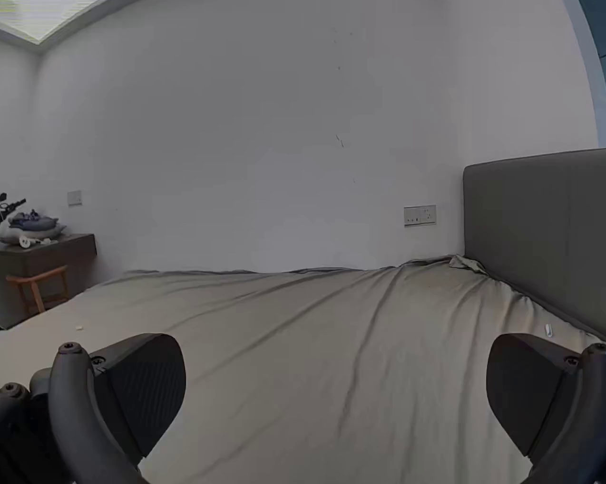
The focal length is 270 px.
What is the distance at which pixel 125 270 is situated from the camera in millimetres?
1516

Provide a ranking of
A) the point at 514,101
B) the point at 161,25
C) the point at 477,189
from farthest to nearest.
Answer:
the point at 161,25 → the point at 477,189 → the point at 514,101

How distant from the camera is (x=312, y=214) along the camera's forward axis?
134.3 centimetres

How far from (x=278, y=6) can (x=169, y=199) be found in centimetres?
124.3

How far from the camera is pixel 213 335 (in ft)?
2.613

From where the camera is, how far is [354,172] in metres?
1.281

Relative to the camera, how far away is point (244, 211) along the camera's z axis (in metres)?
1.370

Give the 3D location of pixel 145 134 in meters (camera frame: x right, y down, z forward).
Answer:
(-0.938, -0.592, 1.332)

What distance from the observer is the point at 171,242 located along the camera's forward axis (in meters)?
1.446

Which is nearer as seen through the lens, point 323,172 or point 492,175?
point 492,175

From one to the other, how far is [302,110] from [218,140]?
1.523 feet

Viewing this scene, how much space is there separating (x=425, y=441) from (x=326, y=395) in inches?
8.91

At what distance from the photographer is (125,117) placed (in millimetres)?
1318

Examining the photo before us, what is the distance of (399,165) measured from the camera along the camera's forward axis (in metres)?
1.250

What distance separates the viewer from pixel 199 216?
4.591 feet

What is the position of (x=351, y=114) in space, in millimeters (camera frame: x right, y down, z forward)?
(233, -631, 1218)

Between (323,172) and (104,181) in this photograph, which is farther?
(104,181)

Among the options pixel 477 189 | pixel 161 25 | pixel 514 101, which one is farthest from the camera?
pixel 161 25

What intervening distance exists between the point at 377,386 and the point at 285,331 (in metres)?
0.356

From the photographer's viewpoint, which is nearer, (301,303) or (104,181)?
(301,303)

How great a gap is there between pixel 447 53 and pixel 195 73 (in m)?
1.406

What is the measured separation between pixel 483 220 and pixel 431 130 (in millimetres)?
529

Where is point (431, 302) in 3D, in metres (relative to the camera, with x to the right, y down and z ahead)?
(0.448, 0.224, 0.873)
